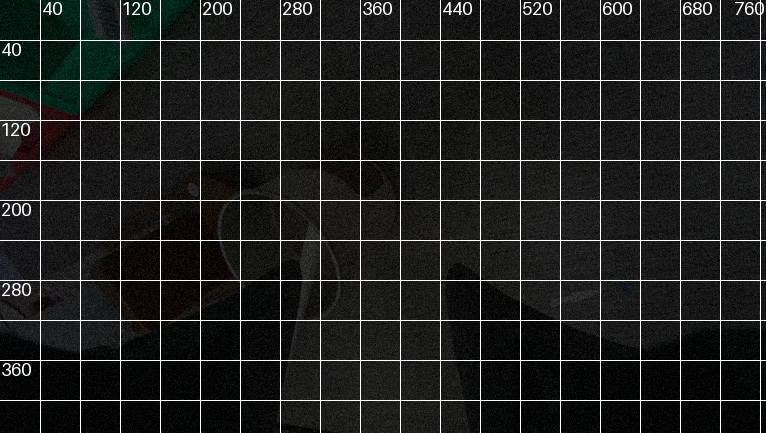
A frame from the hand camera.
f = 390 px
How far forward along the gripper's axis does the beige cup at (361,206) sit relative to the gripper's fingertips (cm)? 5.8 cm
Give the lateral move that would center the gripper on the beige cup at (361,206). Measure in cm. 0.6 cm to the left
